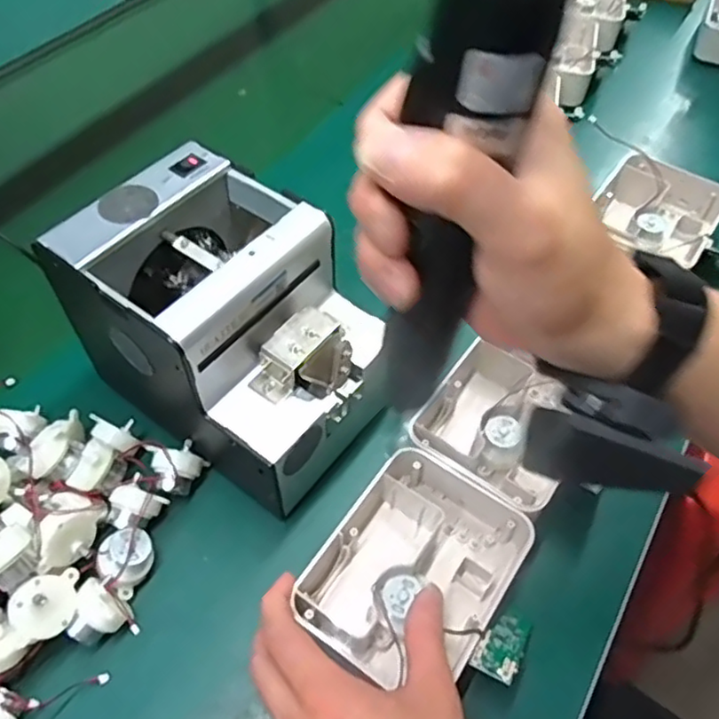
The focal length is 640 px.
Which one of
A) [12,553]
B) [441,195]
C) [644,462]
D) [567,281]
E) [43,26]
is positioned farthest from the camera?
[43,26]

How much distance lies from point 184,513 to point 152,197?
7.97 inches

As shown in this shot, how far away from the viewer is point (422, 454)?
408 mm

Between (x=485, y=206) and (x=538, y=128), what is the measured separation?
0.043 metres

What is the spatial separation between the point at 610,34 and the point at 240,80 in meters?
0.431

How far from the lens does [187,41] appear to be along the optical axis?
107.2 cm

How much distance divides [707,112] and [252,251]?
0.629 meters

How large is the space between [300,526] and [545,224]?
0.923ft

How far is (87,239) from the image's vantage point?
0.367 meters

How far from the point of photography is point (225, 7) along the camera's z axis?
1058mm

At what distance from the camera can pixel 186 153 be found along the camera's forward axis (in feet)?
1.362

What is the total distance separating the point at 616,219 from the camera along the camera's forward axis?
1.999ft

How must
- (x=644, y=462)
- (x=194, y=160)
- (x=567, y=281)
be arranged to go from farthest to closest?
(x=194, y=160)
(x=644, y=462)
(x=567, y=281)

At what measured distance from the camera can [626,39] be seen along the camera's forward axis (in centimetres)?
80.2

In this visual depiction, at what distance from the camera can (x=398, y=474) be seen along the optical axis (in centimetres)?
43.3

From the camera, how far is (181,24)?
3.454 feet

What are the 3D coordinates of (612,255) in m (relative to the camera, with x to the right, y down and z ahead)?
(0.093, -0.038, 0.235)

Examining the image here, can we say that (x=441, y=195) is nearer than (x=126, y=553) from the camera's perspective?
Yes

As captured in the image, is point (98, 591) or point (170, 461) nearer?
point (98, 591)

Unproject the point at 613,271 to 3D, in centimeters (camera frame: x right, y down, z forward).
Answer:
(9.2, -3.2, 23.2)

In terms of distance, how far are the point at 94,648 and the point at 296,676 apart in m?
0.138

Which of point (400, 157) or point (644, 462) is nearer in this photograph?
point (400, 157)

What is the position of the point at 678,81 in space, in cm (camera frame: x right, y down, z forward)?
(38.0, -33.1, 76.7)
